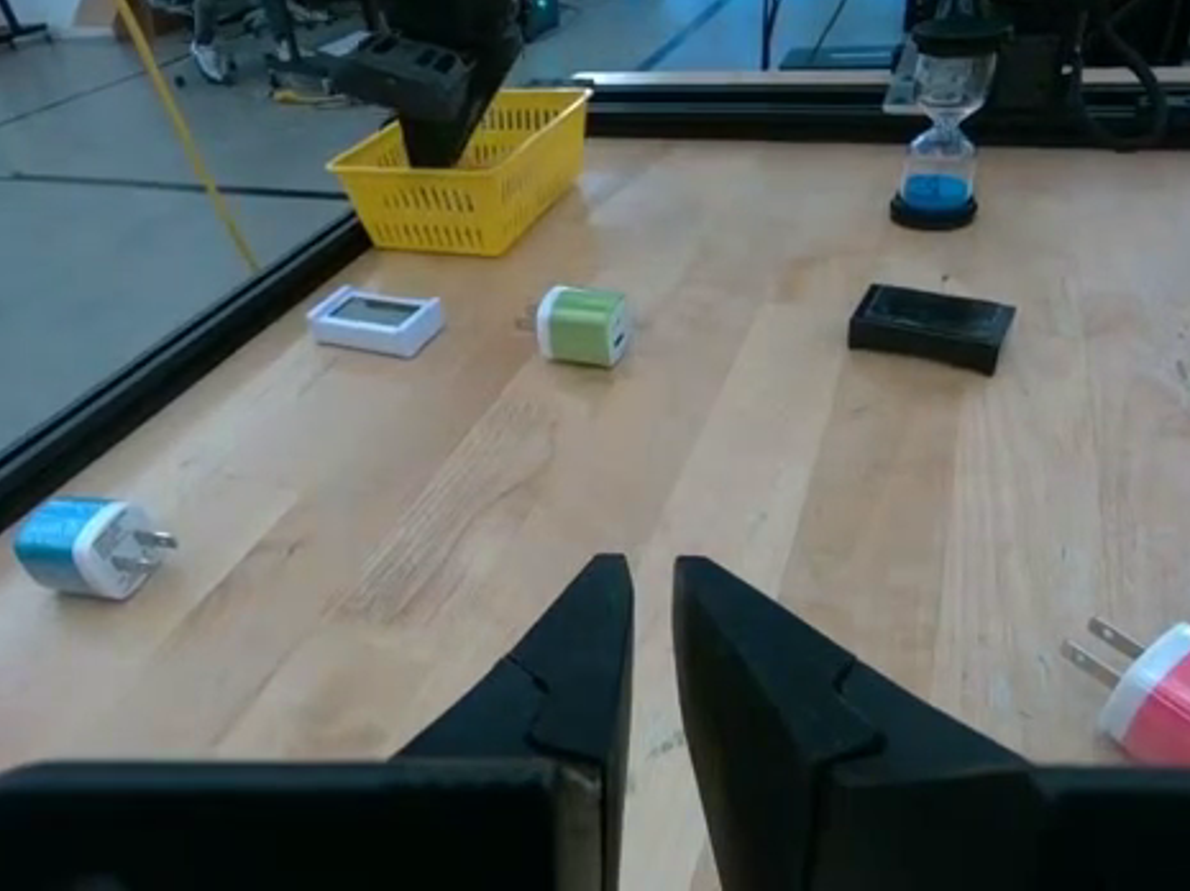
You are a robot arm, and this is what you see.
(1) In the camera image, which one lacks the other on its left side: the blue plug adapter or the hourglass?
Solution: the blue plug adapter
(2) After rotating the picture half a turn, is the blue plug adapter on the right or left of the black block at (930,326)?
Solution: right
